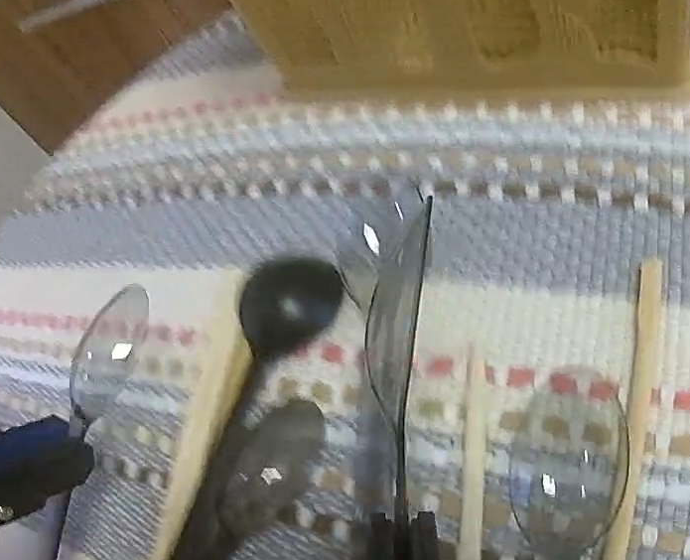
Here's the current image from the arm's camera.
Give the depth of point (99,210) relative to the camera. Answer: 11.9 inches.
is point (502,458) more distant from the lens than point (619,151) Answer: No.
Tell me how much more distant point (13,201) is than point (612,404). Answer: 19.1 inches.
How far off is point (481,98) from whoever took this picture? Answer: 9.5 inches.
